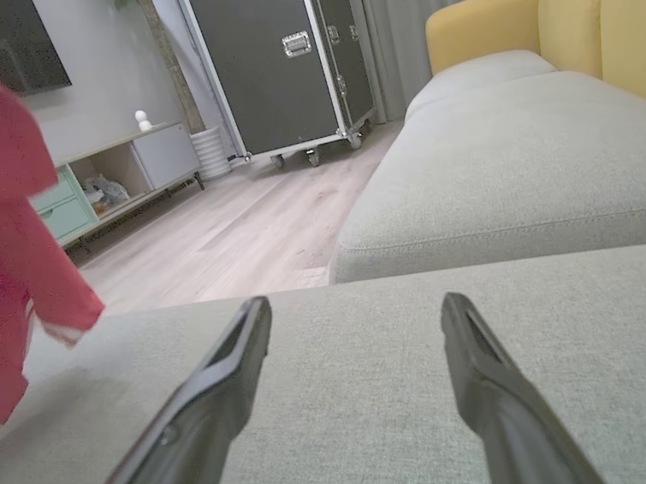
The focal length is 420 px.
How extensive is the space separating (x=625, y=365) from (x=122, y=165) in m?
2.888

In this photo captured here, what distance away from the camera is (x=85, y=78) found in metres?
2.789

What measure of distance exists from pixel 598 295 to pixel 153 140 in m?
2.845

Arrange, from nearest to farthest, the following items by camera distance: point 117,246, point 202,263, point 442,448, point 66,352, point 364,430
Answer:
point 442,448 < point 364,430 < point 66,352 < point 202,263 < point 117,246

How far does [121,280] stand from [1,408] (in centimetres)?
165.7

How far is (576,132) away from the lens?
0.627 metres

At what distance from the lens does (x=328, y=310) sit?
1.160ft

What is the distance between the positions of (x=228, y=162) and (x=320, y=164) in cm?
103.3

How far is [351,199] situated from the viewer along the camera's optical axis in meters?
1.899

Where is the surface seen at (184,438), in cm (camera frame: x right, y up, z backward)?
(-2.3, -3.2, -6.8)

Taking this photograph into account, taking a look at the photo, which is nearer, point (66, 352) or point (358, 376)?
point (358, 376)

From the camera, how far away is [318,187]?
224.0 centimetres

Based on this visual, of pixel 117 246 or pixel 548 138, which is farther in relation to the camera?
pixel 117 246

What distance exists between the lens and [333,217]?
1753mm

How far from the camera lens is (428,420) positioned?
0.205 meters

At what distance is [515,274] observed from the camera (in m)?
0.325

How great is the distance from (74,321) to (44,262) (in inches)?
1.93

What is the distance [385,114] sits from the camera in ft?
11.658

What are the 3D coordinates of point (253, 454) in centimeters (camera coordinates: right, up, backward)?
(-3.7, -11.4, -22.0)

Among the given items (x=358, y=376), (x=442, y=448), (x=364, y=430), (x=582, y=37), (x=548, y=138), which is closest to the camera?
(x=442, y=448)

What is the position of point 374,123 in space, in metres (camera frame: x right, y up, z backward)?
(0.423, 0.965, -3.518)

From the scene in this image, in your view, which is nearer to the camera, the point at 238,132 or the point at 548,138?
the point at 548,138

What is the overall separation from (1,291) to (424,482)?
0.312 meters
